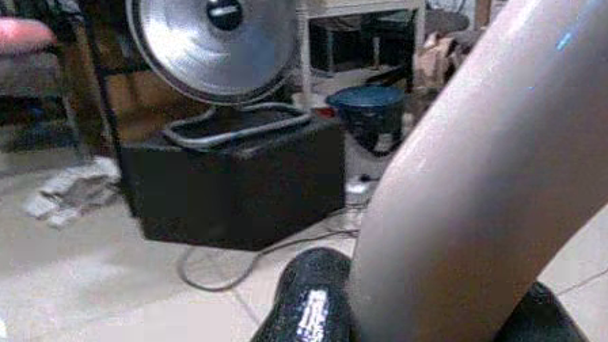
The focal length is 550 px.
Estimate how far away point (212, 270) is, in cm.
142.8
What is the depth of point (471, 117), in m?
0.06
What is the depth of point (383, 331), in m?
0.07
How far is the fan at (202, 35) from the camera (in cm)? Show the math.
Physical size ≈ 40.4 cm
Edge pixels: (140, 51), (297, 11)
Size in pixels = √((297 − 140)² + (51 − 11)²) = 162 px
Depth = focal length × physical size / size in pixels = 550 × 40.4 / 162 = 137.2 cm
